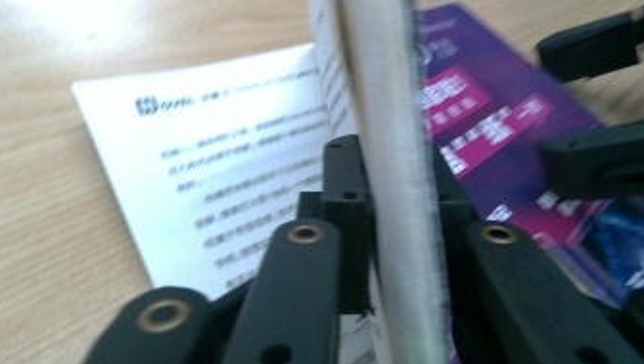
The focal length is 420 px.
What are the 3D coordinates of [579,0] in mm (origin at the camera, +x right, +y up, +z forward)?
(163, 115, 249)

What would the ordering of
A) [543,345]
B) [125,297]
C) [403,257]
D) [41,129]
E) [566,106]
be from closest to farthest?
1. [543,345]
2. [403,257]
3. [125,297]
4. [41,129]
5. [566,106]

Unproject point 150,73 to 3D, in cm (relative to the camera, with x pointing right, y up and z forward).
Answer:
(-6.6, 4.2, 16.6)

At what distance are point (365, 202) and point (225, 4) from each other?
0.159m

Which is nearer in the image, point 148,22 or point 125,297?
point 125,297

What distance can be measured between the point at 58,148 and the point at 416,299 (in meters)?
0.128

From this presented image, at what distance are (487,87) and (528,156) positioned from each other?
0.038 metres

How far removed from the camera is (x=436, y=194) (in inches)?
3.16

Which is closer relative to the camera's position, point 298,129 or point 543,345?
point 543,345

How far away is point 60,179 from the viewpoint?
0.135 meters

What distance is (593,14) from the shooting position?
24.1cm

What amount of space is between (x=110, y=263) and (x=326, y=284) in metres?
0.085

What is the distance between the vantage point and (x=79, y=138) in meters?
0.145

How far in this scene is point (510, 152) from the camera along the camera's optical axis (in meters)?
0.150

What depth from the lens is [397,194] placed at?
75 millimetres

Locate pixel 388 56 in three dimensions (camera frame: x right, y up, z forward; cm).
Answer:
(1.2, 2.3, 7.4)

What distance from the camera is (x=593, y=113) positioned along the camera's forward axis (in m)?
0.171

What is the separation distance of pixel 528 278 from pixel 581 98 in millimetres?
172

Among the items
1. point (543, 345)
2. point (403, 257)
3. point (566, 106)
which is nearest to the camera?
point (543, 345)

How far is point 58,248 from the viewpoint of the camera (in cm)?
12.2

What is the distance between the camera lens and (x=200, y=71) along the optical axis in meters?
0.165

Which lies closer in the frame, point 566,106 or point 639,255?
point 639,255

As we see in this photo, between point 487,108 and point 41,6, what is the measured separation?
19.2 cm
